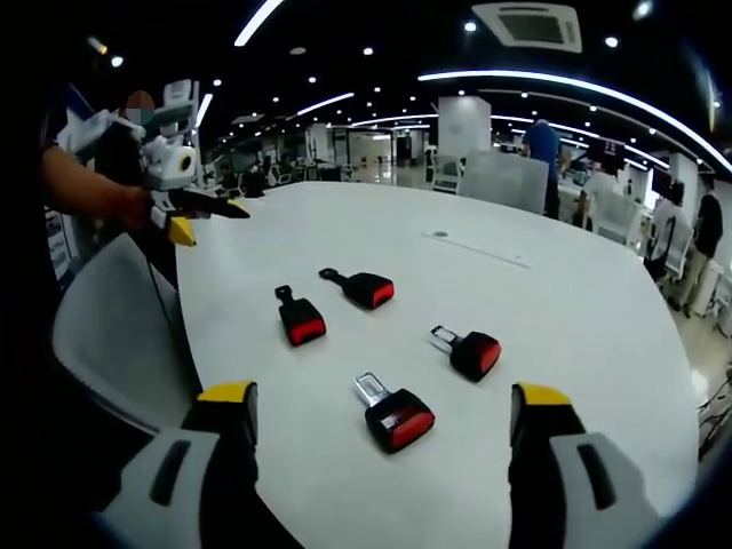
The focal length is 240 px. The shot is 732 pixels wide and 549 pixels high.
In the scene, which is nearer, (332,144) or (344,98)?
(344,98)

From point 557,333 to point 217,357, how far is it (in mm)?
481

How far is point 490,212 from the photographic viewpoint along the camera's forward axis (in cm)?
84.9

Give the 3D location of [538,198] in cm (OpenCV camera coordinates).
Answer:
(75.9, -38.2, 88.9)

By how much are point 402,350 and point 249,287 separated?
307mm

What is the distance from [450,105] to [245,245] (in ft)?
18.15

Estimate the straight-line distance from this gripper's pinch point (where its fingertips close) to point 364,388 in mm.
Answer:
120

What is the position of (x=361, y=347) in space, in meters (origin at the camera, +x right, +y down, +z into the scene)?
(-0.015, 0.081, 0.287)

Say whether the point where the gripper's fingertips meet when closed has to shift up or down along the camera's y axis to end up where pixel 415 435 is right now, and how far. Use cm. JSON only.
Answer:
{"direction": "down", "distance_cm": 6.9}

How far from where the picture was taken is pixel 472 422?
18.9 centimetres

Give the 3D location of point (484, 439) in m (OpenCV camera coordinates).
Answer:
(0.101, 0.147, 0.171)

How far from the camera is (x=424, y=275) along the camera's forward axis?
1.424 ft

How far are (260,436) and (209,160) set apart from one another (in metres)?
7.25

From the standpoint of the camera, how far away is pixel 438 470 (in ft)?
0.50

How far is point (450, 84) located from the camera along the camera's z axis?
379.5 centimetres

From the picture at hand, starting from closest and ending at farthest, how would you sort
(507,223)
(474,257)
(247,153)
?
(474,257)
(507,223)
(247,153)

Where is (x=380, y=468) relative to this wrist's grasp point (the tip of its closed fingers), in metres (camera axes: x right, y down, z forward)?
(0.001, 0.096, 0.033)

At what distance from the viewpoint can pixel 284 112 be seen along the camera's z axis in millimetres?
5081

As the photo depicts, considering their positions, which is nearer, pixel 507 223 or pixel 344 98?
pixel 507 223

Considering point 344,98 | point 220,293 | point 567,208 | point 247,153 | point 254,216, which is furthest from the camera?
point 247,153

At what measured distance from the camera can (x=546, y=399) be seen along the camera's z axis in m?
0.08

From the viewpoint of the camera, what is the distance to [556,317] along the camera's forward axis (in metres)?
0.31

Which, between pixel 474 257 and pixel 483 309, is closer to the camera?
pixel 483 309

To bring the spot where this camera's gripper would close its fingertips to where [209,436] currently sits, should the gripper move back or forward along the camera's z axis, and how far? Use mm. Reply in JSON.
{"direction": "back", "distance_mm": 67}

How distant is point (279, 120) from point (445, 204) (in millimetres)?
6668

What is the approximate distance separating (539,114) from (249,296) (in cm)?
690.9

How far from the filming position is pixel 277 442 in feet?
0.58
